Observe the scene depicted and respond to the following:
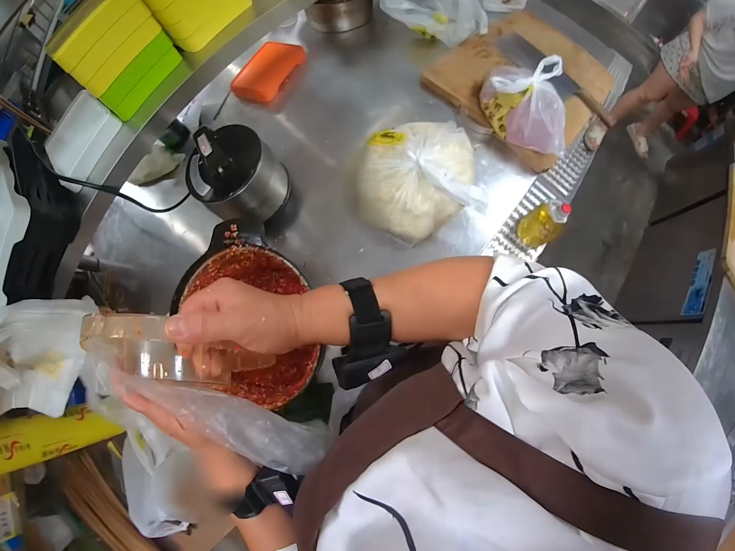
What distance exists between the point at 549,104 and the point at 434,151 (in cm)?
25.6

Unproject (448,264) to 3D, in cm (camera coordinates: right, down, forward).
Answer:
(7.2, -1.0, 27.9)

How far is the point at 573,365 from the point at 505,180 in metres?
0.513

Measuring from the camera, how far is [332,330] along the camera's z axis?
0.264 metres

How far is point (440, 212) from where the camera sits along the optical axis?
50.5cm

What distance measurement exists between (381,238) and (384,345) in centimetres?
30.6

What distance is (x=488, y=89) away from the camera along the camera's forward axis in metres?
0.516

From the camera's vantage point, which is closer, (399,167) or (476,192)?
(476,192)

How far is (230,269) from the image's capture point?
454 mm

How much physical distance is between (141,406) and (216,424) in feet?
0.294

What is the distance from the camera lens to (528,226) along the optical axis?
133.3 centimetres

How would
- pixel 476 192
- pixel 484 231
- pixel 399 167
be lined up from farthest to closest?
pixel 484 231
pixel 399 167
pixel 476 192

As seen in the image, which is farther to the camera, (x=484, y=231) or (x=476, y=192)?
(x=484, y=231)

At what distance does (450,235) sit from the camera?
55.9 centimetres

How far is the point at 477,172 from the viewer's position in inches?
22.37

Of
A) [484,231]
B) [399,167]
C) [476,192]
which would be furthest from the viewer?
[484,231]

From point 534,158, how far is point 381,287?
0.484 meters

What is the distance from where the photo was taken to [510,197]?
0.574 metres

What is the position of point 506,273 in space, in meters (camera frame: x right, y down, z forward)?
(0.122, -0.002, 0.264)

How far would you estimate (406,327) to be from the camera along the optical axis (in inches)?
11.06

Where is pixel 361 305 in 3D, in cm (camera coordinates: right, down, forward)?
(-0.5, 2.5, 26.8)

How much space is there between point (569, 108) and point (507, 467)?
0.780 meters

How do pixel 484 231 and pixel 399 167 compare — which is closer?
pixel 399 167
